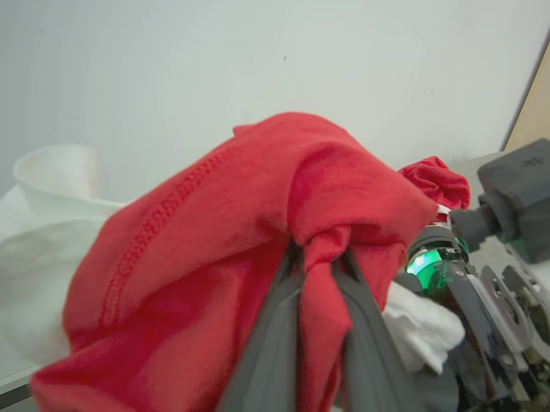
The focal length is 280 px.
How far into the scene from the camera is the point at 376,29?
64.0 centimetres

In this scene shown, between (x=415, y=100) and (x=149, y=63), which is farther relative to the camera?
(x=415, y=100)

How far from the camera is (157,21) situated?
16.92 inches

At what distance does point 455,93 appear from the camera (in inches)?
36.11

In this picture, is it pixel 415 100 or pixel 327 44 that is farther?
pixel 415 100

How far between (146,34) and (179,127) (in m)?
0.140

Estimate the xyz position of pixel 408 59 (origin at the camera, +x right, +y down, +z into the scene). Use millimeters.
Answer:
(365, -403, 734)

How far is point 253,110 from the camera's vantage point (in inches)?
22.24

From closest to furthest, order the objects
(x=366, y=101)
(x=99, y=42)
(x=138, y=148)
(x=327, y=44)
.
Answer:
(x=99, y=42)
(x=138, y=148)
(x=327, y=44)
(x=366, y=101)

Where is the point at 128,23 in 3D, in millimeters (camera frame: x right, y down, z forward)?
(-201, -253, 413)

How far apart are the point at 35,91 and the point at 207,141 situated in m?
0.241

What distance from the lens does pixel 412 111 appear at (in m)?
0.839

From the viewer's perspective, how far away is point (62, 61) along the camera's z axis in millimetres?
393

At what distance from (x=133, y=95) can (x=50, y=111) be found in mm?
108

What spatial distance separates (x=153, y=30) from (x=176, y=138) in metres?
0.160

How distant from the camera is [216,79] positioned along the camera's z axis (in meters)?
0.507

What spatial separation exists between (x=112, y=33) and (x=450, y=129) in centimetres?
106.8

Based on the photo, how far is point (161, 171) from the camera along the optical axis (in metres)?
0.520

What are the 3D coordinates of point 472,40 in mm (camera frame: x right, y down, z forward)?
(642, -545, 841)

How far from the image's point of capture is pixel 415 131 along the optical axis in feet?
2.922

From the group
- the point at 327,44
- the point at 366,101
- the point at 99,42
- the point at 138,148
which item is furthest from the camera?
the point at 366,101

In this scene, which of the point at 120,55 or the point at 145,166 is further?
the point at 145,166

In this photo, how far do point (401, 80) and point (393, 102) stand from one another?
0.197ft
